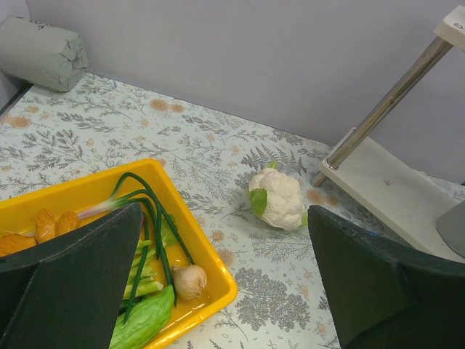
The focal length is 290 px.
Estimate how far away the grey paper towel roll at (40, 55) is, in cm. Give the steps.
Actual span ≈ 10.6 cm
Edges: (33, 83), (49, 26)
Span in the image = √((49 - 33)² + (83 - 26)²) = 59 px
Distance = focal length × actual span / span in the image = 290 × 10.6 / 59 = 52.1 cm
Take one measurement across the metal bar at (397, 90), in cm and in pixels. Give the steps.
Actual span ≈ 26.1 cm
Edges: (328, 165), (445, 41)
Span in the image = √((445 - 328)² + (165 - 41)²) = 170 px
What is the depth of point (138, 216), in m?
0.148
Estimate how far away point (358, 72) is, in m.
0.588
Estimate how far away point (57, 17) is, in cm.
55.0
